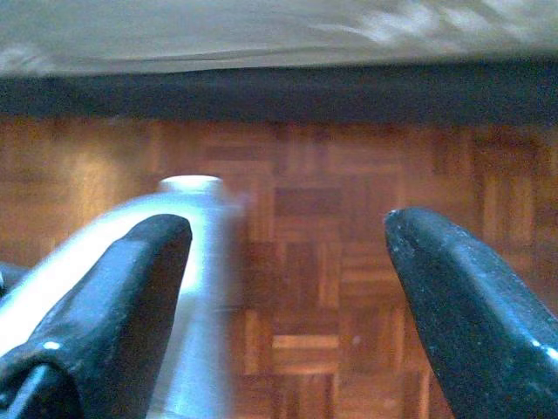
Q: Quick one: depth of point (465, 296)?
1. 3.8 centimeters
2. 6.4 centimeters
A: 2
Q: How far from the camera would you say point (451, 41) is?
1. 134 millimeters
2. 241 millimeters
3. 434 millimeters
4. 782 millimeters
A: 3
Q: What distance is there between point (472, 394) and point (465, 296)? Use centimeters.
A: 1.8 centimeters
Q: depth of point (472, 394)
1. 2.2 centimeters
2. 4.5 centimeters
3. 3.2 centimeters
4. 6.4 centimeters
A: 4
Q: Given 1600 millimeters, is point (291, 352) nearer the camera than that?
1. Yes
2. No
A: 1
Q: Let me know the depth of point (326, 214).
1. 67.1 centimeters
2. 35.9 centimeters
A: 1
